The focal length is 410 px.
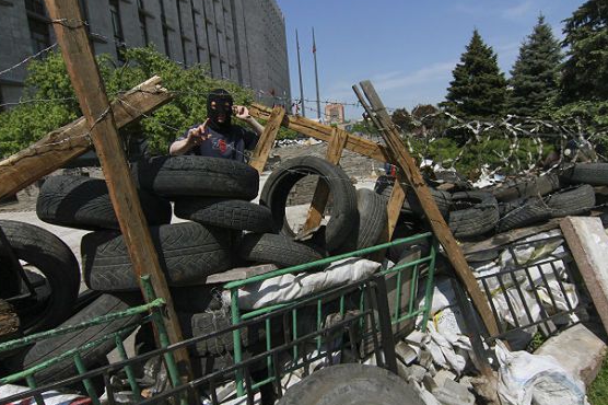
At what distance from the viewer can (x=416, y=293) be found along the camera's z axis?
11.1ft

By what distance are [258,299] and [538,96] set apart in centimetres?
2711

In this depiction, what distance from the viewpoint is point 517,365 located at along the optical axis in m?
3.01

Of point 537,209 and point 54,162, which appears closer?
point 54,162

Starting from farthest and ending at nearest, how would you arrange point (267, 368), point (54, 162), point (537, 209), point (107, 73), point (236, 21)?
point (236, 21) > point (107, 73) > point (537, 209) > point (267, 368) > point (54, 162)

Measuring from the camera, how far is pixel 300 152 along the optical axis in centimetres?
2580

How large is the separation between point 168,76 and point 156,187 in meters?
16.5

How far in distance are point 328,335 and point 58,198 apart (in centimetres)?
186

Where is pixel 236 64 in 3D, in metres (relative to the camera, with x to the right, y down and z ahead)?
(-8.58, -17.69, 53.06)

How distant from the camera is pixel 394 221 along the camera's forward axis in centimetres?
362

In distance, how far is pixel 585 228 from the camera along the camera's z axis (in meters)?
3.67

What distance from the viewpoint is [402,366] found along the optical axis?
119 inches

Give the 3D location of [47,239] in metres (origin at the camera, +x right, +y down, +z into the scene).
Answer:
(-1.70, 0.24, 2.78)

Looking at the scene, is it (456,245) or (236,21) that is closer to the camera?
(456,245)

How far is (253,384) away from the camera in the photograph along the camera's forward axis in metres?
2.49

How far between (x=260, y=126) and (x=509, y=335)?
290 cm

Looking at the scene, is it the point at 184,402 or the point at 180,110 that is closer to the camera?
the point at 184,402

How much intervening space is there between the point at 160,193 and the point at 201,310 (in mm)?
840

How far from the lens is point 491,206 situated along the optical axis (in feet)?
13.5

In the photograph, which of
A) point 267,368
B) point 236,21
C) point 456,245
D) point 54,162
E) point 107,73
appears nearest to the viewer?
point 54,162

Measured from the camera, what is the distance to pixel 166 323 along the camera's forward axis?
7.94ft

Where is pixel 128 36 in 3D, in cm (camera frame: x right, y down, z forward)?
(-1202, -1136, 2858)

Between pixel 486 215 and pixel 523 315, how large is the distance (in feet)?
3.27
